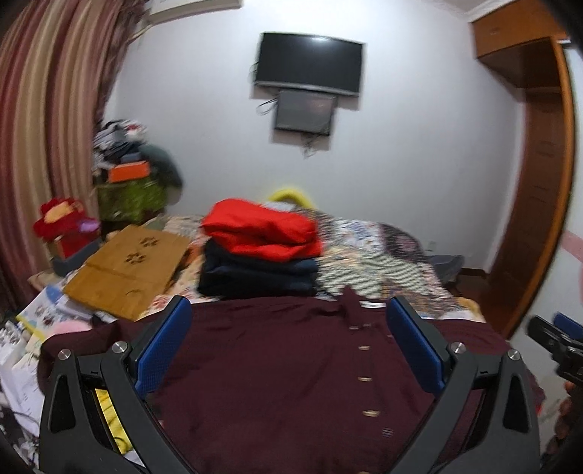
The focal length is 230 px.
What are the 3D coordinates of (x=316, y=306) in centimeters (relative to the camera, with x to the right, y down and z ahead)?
(5.2, 14.2, 46.1)

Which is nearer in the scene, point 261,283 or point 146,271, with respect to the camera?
point 261,283

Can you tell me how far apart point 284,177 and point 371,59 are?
1.120 metres

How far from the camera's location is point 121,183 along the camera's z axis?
3.963 feet

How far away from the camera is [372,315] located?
1.599ft

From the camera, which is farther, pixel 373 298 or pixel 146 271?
pixel 146 271

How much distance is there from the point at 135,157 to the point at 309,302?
55.89 inches

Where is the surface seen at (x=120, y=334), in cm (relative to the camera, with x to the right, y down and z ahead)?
(-27.8, 16.1, 27.7)

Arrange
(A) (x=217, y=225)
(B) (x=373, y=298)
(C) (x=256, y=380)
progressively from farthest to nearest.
(B) (x=373, y=298)
(A) (x=217, y=225)
(C) (x=256, y=380)

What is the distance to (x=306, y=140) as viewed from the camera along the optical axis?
1513mm

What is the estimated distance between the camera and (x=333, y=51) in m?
1.181

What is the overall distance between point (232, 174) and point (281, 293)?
1.365m

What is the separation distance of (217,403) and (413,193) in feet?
5.926

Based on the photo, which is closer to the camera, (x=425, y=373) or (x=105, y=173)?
(x=425, y=373)

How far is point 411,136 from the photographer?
4.695 ft

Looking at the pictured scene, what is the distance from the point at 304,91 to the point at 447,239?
5.487ft

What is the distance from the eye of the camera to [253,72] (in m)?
1.327

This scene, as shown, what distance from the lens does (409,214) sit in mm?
1667

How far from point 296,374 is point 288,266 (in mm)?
214

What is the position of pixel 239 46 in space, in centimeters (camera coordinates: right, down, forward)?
(-38.0, -139.0, 124.0)

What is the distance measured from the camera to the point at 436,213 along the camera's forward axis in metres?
1.641

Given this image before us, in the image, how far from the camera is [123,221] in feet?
4.397

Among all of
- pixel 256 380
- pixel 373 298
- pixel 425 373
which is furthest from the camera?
pixel 373 298
